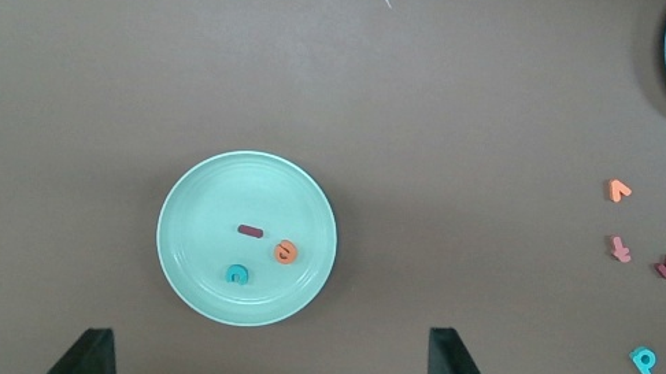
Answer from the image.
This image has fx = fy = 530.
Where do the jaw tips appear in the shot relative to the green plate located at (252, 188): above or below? below
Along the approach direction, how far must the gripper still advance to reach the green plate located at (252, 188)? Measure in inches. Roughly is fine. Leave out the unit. 17
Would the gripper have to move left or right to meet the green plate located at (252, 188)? left
